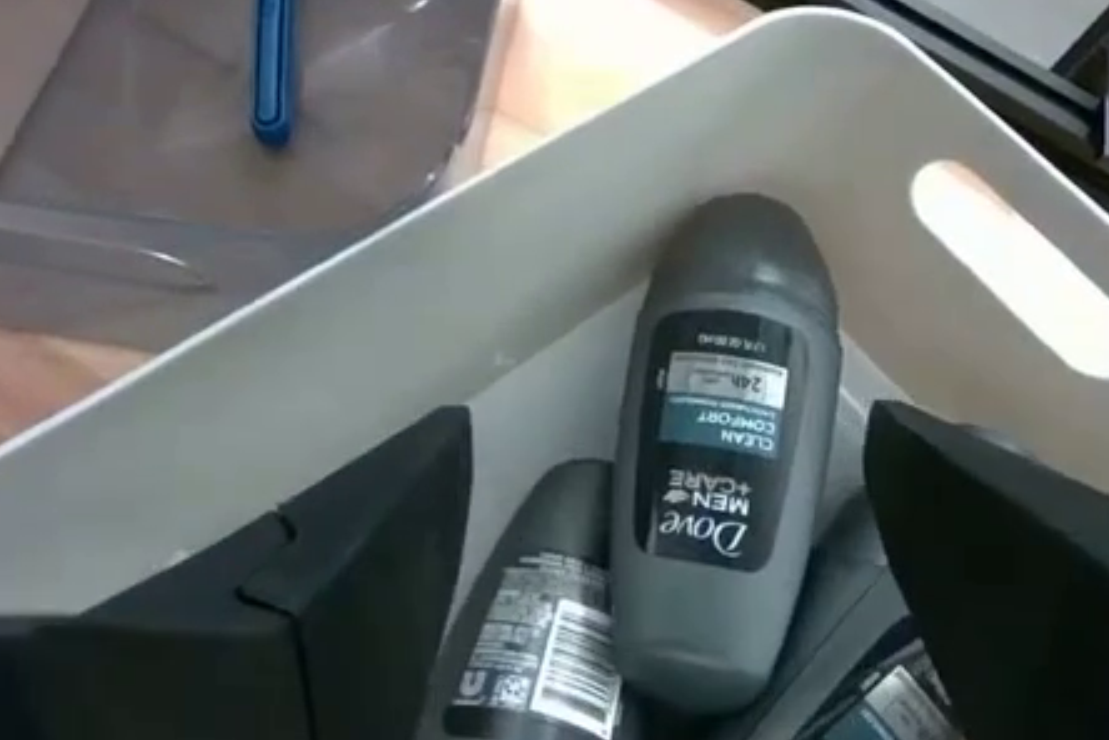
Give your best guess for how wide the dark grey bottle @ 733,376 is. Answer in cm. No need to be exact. 4 cm.
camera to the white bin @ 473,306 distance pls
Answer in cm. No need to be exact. 17 cm.
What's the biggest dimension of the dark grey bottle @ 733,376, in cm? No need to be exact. 11 cm.
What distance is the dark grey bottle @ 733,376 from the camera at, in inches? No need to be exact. 7 in.
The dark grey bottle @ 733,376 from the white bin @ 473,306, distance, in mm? 55 mm.
